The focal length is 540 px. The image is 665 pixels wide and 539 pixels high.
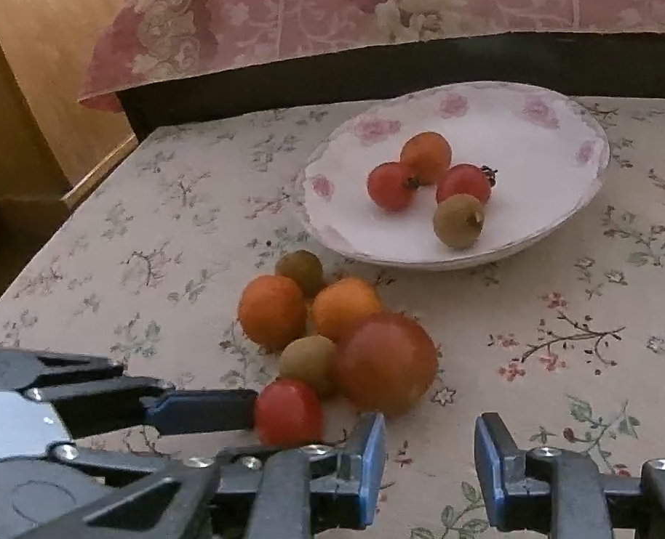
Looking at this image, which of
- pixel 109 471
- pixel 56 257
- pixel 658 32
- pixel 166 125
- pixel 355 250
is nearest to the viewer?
pixel 109 471

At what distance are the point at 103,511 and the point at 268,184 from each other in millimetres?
345

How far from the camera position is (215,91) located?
1.659ft

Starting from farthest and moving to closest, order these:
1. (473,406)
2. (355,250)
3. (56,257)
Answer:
1. (56,257)
2. (355,250)
3. (473,406)

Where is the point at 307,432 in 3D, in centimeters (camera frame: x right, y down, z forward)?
(-1.2, 6.6, 21.6)

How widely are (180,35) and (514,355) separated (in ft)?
1.44

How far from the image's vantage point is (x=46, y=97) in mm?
802

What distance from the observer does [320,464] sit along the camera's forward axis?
0.10 metres

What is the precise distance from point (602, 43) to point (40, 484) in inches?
15.88

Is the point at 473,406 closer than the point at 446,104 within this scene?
Yes

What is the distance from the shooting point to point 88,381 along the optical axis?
0.676 ft

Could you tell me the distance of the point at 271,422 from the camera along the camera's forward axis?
21.7cm

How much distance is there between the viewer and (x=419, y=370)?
20.9 centimetres

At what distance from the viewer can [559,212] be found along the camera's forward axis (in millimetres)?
263

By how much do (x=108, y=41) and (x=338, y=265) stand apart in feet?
1.30

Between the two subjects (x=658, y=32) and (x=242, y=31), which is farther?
(x=242, y=31)

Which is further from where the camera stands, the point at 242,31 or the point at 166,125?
the point at 166,125

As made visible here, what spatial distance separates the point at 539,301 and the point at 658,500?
18.6cm

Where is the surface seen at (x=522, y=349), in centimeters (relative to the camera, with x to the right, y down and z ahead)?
(8.4, 3.5, 22.9)

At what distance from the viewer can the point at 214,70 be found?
0.48 m

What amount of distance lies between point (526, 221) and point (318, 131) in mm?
219

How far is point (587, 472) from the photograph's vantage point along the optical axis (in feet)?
0.27

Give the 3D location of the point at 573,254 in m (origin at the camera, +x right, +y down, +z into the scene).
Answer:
(0.123, -0.009, 0.260)
